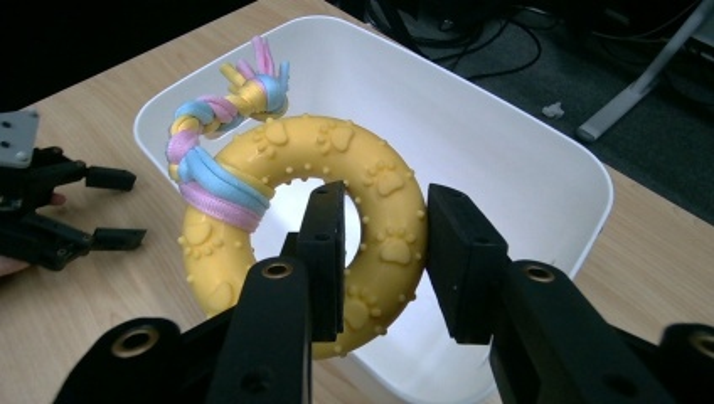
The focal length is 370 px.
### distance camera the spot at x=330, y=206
It's about 8.6 centimeters away.

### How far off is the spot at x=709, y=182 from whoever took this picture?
Looks like 118.9 centimeters.

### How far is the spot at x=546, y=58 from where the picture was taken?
The camera is 152.3 centimeters from the spot at x=546, y=58.

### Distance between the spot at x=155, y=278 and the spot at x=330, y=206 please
They're about 30.4 centimeters apart.

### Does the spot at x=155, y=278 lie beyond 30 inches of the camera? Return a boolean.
false

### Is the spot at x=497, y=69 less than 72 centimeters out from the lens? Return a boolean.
false

